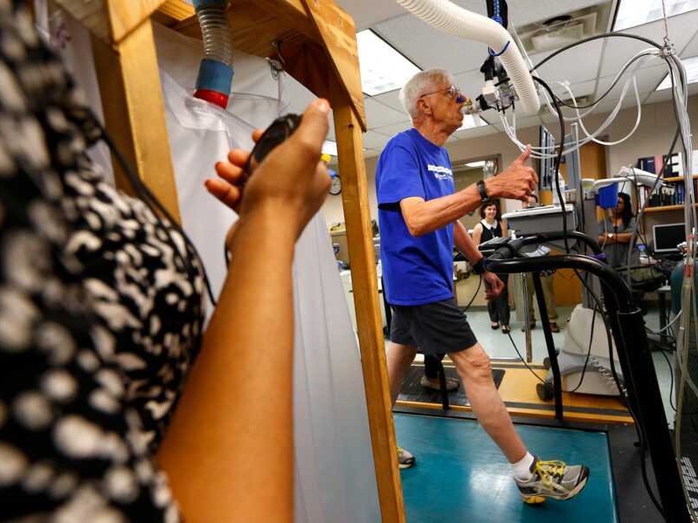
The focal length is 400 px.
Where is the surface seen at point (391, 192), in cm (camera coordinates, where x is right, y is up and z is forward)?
(18, 28, 165)

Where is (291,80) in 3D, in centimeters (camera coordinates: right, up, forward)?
(-53, 166, 366)

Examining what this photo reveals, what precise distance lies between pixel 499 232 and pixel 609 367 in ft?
8.77

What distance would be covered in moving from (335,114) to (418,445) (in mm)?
1697

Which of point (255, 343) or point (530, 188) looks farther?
point (530, 188)

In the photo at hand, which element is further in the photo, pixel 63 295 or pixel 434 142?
pixel 434 142

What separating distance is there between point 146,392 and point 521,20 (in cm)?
360

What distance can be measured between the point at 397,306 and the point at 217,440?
1471 millimetres

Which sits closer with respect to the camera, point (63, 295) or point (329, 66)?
point (63, 295)

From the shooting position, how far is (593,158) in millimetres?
5927

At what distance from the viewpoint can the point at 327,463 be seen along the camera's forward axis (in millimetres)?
1060

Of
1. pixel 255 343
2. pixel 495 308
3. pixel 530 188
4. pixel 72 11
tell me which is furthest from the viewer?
pixel 495 308

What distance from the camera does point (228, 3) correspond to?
944mm

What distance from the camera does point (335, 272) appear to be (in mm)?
1173

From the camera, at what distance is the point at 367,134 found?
5959 millimetres

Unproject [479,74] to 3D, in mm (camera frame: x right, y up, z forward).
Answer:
(1339, 1925, 4127)

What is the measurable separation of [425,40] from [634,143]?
4.27 metres

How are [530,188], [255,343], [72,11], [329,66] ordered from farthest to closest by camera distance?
[530,188] > [329,66] > [72,11] > [255,343]

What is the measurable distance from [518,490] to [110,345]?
5.83ft

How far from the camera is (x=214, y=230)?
90 centimetres

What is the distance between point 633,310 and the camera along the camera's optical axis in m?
0.99

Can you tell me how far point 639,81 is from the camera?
184 inches

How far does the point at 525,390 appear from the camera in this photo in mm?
2466
